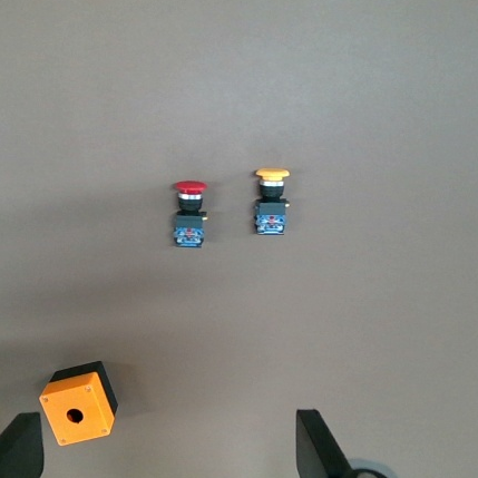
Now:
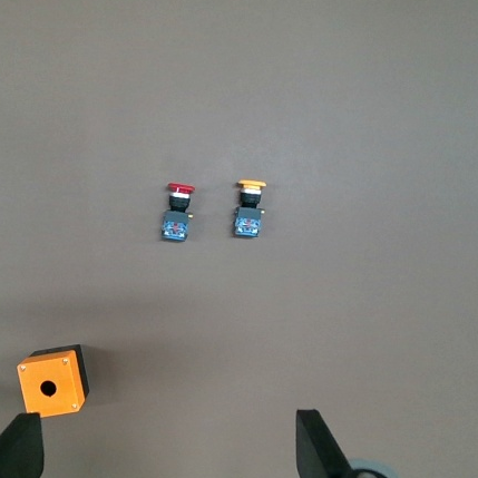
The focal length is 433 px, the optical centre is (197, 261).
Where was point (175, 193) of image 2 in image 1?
[184, 195]
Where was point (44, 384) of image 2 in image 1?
[69, 412]
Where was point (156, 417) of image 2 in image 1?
[190, 423]
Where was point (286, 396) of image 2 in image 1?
[324, 392]
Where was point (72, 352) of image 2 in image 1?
[95, 375]
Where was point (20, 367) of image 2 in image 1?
[43, 397]
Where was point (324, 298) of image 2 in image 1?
[362, 289]
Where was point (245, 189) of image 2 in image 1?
[265, 182]
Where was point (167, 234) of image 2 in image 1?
[181, 241]
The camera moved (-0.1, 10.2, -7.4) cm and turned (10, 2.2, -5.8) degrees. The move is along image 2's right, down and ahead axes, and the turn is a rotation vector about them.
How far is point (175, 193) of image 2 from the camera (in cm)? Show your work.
In image 1: (184, 195)
Lens distortion: small
Corrected for the turn = (184, 195) rotated by (-10, -2.2, 5.8) degrees = (170, 269)
Disparity in y = 269 - 193 = 76 px
Pixels from centre = 269 - 261 = 8 px
Depth = (focal length * move down - pixels from centre * move ahead) / disparity = (433 * 10.2 - 8 * (-7.4)) / 76 = (4416.6 - (-59.2)) / 76 = 4475.8 / 76 = 58.9 cm
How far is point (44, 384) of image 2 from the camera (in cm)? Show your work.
In image 1: (69, 412)
Lens distortion: small
Corrected for the turn = (69, 412) rotated by (-10, -2.2, 5.8) degrees = (20, 489)
Disparity in y = 489 - 384 = 105 px
Pixels from centre = 489 - 261 = 228 px
Depth = (focal length * move down - pixels from centre * move ahead) / disparity = (433 * 10.2 - 228 * (-7.4)) / 105 = (4416.6 - (-1687.2)) / 105 = 6103.8 / 105 = 58.1 cm
